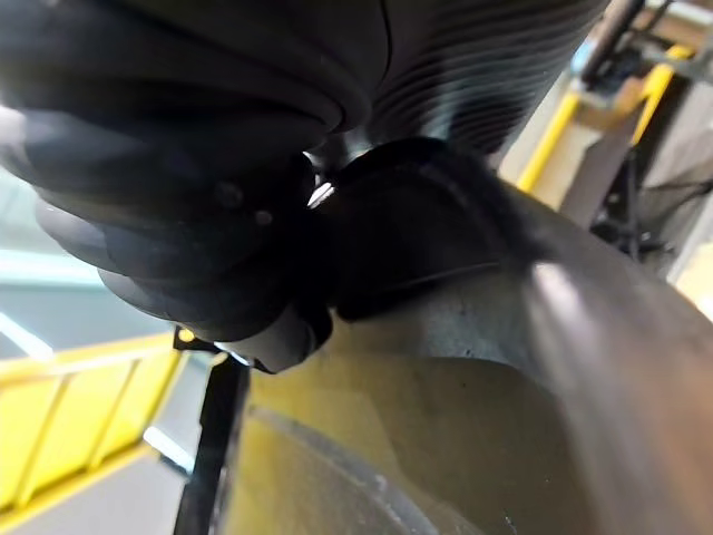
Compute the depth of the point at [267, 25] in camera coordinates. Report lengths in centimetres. about 4.3 centimetres
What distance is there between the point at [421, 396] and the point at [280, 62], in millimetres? about 74 millimetres
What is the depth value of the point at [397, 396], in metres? about 0.088 metres
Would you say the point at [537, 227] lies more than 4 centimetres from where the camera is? yes
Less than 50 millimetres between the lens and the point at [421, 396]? no
